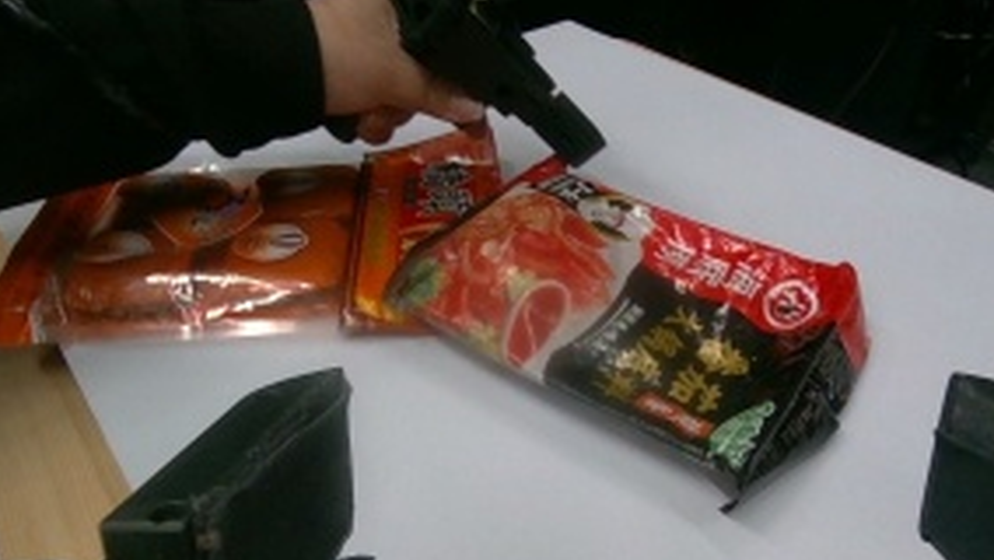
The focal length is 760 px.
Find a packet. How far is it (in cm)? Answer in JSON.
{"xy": [663, 320], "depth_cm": 35.4}
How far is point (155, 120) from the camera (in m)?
0.360
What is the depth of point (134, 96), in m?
0.349
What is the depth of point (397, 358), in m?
0.365
